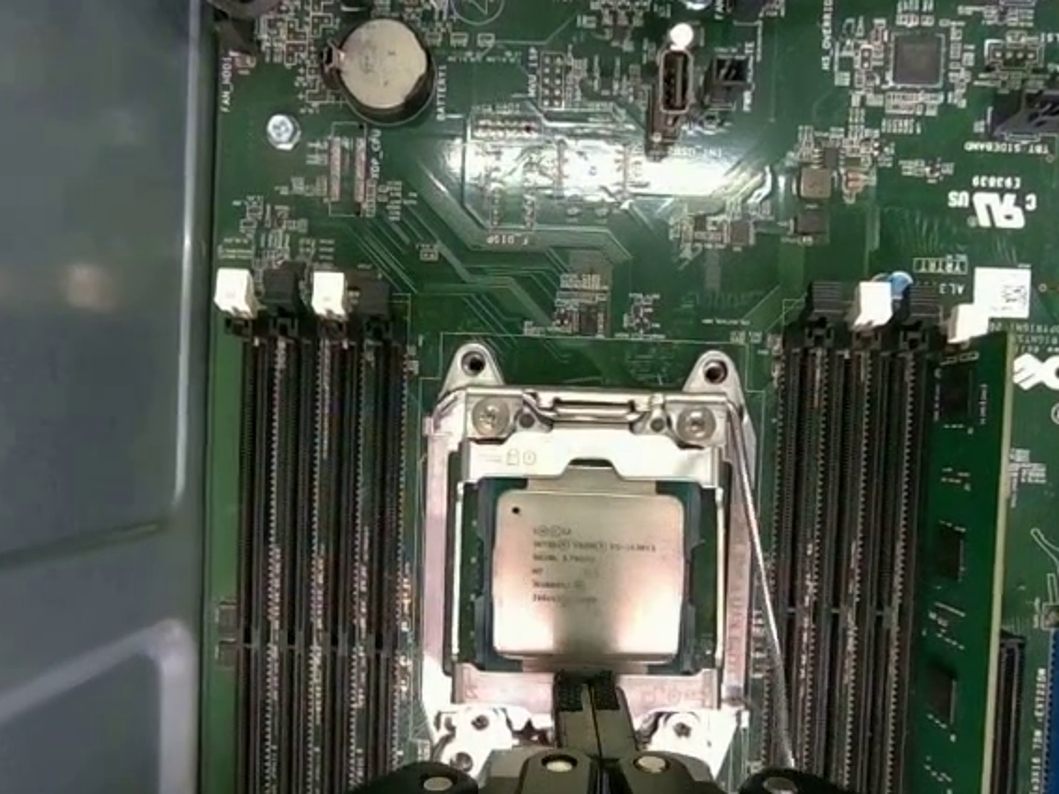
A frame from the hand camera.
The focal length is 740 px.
**Question:** Name the side of the cpu where the green memory module isn't, left or right.
**Answer:** left

**Question:** Does the cpu sit sideways between the green memory module and the image's left edge?
**Answer:** yes

